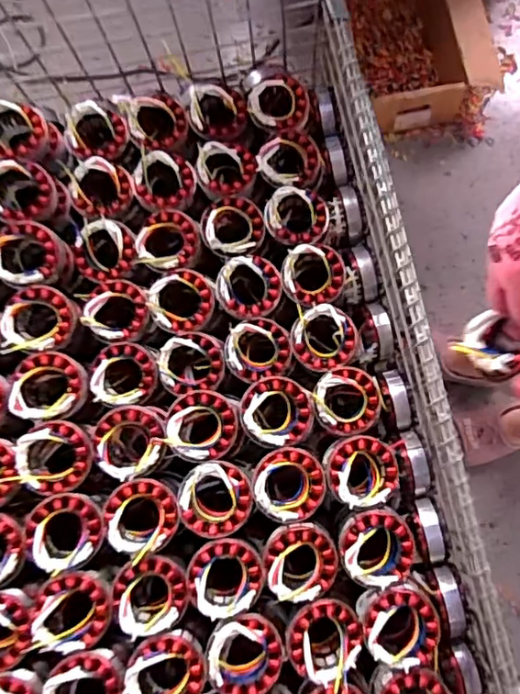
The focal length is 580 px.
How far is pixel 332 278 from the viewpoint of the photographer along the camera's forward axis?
0.78 meters

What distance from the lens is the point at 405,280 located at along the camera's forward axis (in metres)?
0.71

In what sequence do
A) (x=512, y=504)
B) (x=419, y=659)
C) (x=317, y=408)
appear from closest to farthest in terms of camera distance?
(x=419, y=659)
(x=317, y=408)
(x=512, y=504)

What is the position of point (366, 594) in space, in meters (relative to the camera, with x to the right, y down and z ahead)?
(0.131, 0.292, 0.684)

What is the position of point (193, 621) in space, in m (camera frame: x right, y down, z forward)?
(-0.075, 0.333, 0.729)

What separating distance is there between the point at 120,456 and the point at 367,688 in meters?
0.42

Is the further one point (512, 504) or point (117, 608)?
point (512, 504)

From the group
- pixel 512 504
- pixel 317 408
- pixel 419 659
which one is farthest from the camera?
pixel 512 504

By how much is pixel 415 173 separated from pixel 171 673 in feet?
3.32

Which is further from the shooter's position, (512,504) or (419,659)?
(512,504)

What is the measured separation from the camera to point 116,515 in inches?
27.72

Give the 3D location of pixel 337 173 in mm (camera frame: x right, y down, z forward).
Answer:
(122, -260, 857)

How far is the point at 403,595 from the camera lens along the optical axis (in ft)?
2.14

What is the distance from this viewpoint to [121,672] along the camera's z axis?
0.68 metres

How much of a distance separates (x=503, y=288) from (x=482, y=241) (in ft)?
2.79

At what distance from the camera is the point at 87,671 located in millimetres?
676

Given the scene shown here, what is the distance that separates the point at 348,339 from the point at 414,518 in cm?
25.0

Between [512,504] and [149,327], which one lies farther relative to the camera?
[512,504]

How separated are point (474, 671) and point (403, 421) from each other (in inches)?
12.53

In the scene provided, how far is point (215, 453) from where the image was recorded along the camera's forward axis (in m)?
0.72

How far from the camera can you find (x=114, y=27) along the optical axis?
2.563 ft

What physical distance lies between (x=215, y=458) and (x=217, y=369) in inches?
4.78

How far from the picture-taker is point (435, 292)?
46.31 inches
